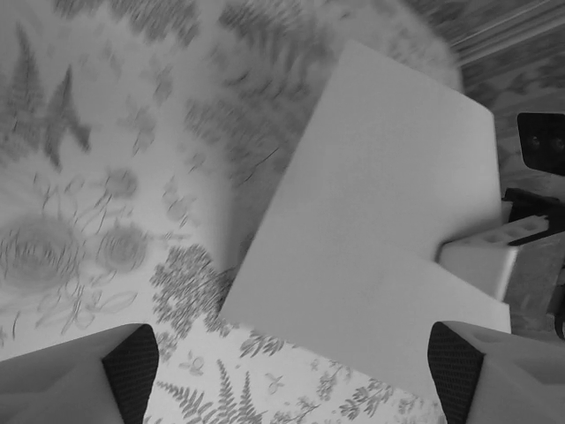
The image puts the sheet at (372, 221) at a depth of 209mm.
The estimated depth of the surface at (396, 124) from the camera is 201mm.
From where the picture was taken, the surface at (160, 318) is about 214mm away.
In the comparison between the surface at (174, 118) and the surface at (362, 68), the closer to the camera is the surface at (362, 68).
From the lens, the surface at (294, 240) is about 209mm away.
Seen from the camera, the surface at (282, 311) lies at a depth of 209mm.
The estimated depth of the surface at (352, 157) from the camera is 206mm.
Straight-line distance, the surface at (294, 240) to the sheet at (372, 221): 49mm.
